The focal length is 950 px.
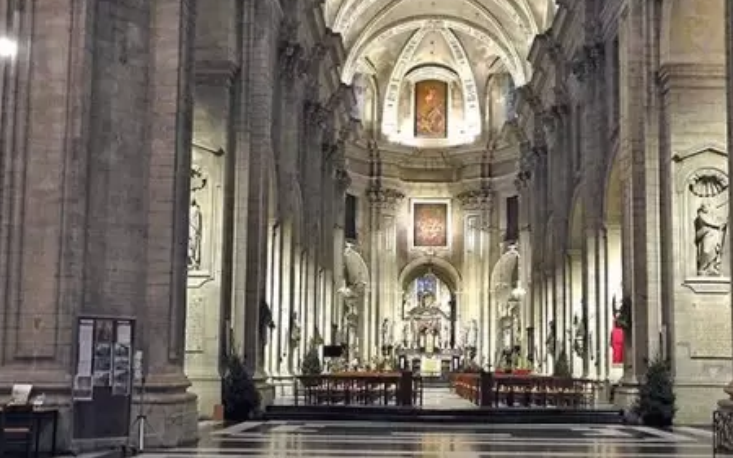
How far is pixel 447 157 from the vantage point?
59.4 m

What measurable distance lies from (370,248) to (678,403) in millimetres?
37692

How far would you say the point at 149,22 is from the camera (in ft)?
49.8

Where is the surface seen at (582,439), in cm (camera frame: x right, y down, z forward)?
(394, 384, 1712)

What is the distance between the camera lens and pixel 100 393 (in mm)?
13322

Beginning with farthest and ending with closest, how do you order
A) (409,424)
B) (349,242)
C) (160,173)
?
1. (349,242)
2. (409,424)
3. (160,173)

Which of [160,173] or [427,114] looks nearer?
[160,173]

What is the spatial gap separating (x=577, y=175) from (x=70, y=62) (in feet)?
75.8

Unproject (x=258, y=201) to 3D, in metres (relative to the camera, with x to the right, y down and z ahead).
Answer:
(-2.60, -0.66, 23.05)

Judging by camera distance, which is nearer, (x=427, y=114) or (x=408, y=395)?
(x=408, y=395)

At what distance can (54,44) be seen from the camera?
13.8 metres

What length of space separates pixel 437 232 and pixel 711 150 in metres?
38.7

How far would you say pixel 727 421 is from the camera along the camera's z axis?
47.6 ft

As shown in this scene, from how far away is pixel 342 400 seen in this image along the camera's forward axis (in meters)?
26.2

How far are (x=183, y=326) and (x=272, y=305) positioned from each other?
11647 millimetres

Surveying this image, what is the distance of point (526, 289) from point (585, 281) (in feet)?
53.0

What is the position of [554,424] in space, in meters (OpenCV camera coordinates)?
(4.38, 4.55, 21.86)

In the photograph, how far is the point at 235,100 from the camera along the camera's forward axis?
73.1 feet

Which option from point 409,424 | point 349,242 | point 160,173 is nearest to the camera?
point 160,173

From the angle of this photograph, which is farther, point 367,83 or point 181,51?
point 367,83

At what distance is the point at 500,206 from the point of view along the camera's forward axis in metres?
57.2

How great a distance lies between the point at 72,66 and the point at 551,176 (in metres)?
28.3

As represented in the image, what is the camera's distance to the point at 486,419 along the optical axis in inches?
895
